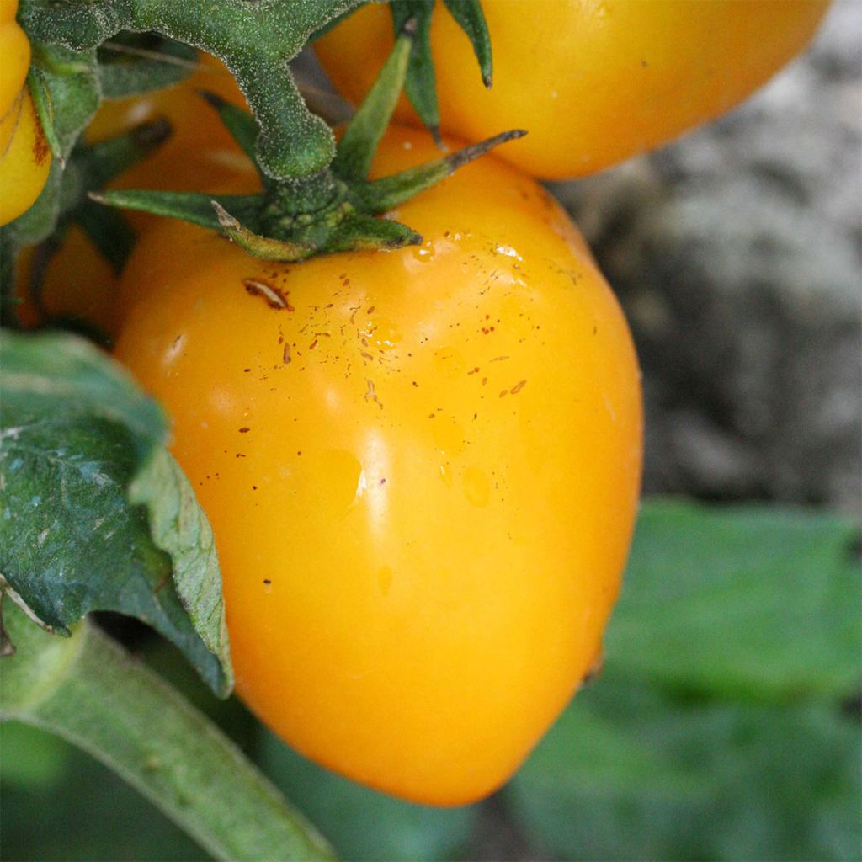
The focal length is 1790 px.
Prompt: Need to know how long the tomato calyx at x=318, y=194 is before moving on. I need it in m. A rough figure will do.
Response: Roughly 0.05 m at its longest.

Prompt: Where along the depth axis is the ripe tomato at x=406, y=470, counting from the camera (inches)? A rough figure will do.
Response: 7 in from the camera.

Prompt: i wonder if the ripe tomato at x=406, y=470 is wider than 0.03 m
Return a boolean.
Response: true

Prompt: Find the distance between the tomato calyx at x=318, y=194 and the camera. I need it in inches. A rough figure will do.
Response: It's about 8 in away.

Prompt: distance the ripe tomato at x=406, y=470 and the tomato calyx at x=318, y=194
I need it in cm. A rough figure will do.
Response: Looks like 3 cm.

